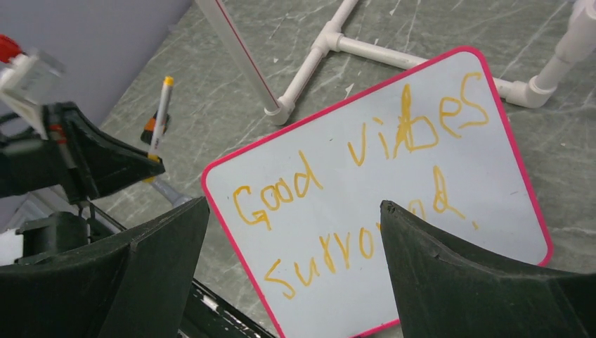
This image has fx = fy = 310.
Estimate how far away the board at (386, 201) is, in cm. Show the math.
Actual size ≈ 34.9 cm
Endpoints: (240, 260), (517, 149)
Size in pixels = √((517 − 240)² + (260 − 149)²) = 298 px
Distance = focal length × actual size / size in pixels = 310 × 34.9 / 298 = 36.3 cm
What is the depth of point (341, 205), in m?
0.360
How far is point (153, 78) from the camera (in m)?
0.708
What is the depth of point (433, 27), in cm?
56.8
